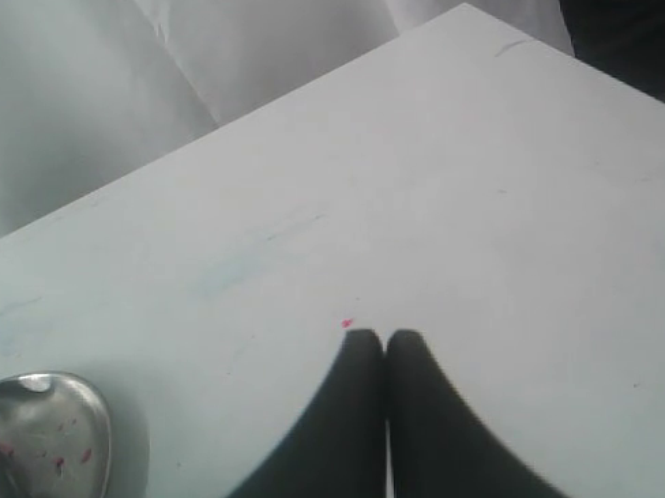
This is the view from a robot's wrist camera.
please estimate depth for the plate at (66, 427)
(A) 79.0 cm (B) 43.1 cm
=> B
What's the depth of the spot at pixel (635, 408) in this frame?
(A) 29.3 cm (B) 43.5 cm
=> A
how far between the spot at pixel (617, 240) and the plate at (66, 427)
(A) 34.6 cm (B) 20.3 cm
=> A
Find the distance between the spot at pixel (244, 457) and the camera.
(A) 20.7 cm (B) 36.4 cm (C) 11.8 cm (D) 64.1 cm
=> B
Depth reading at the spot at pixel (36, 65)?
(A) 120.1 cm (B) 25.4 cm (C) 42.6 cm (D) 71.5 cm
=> D
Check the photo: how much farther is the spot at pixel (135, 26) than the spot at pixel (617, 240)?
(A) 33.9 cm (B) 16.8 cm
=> A
